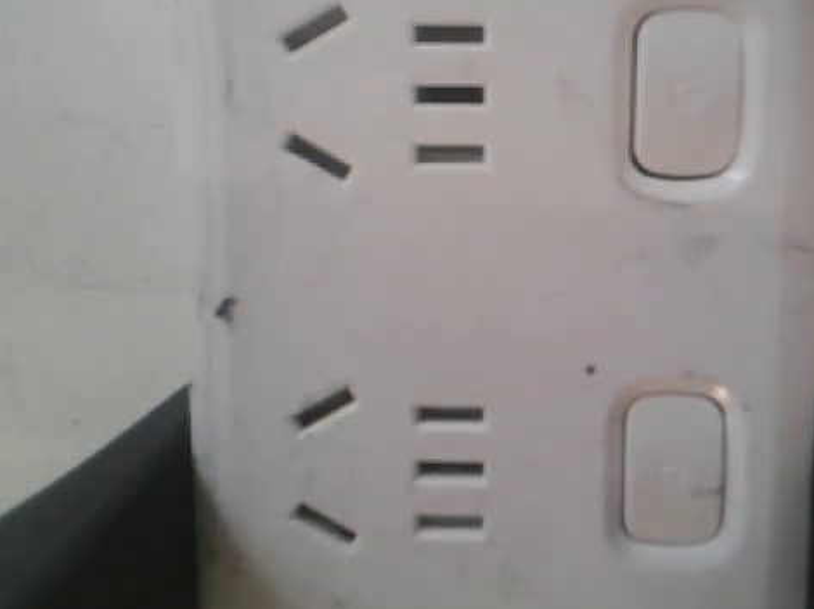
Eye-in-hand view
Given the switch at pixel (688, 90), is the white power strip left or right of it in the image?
Left
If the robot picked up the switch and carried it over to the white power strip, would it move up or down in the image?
Down
